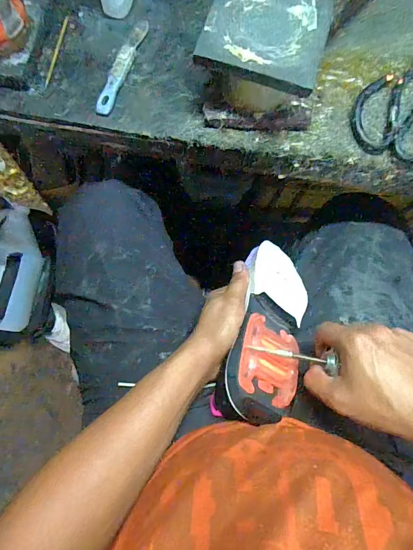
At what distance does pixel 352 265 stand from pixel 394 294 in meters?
0.06

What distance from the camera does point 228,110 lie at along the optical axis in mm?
384

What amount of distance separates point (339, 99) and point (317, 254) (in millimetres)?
192

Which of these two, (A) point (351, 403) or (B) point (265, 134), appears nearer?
(A) point (351, 403)

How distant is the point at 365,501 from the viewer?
0.872 feet

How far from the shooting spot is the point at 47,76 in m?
0.40

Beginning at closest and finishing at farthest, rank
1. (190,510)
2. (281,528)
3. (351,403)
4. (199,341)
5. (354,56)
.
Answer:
(281,528) < (190,510) < (351,403) < (199,341) < (354,56)

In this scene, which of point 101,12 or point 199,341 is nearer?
point 199,341

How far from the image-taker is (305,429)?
34.0 cm

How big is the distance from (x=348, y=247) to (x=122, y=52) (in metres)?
0.37

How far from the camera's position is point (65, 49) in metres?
0.41

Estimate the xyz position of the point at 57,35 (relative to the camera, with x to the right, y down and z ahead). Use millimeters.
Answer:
(-175, -281, 414)

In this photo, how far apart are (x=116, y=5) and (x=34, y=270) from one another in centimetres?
54.7

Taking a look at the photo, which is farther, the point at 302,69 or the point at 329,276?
the point at 329,276

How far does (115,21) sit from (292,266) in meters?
0.37

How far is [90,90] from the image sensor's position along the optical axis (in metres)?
0.40

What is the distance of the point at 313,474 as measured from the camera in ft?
0.91

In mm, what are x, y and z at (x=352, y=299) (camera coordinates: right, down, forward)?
(179, 30, 433)

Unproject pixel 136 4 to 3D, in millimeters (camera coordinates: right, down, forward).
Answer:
(-85, -330, 428)

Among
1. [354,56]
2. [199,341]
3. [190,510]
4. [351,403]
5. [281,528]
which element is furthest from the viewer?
[354,56]

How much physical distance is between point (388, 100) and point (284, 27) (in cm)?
14.7

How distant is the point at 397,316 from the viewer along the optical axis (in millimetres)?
422

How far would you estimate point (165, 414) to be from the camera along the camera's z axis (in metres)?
0.34
